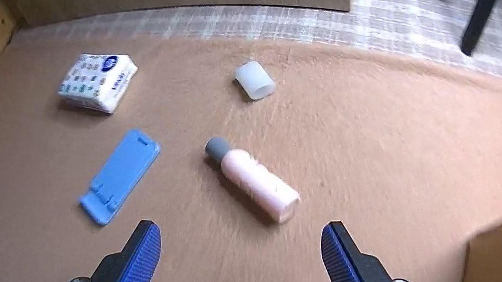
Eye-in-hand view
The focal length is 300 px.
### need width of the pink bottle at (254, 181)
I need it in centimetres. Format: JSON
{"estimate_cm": 1.8}

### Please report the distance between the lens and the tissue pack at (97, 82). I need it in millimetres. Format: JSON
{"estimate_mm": 234}

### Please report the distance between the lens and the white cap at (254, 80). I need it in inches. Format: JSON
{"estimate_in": 8.3}

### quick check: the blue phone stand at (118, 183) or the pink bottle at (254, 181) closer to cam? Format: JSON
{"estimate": "pink bottle"}

